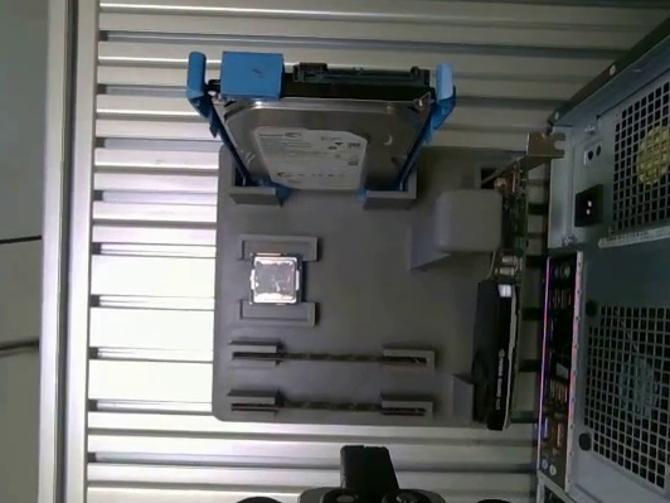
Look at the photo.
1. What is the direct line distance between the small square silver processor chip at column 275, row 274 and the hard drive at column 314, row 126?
0.13m
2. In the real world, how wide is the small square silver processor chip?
0.03m
